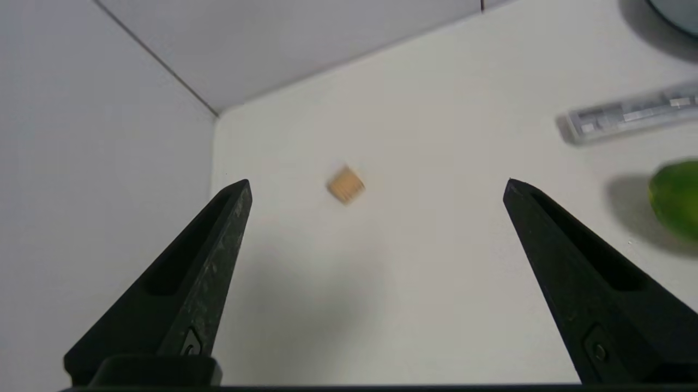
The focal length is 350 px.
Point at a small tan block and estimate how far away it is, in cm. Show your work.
Position in the image: (346, 185)
Opposite edges: (333, 196), (357, 173)
Apparent span = √((357 − 333)² + (196 − 173)²) = 33 px
Real span ≈ 3.6 cm
Depth = focal length × real span ÷ apparent span = 350 × 3.6 ÷ 33 = 38.2 cm
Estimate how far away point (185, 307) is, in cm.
7.1
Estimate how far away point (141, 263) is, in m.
0.362
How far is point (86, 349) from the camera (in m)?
0.062
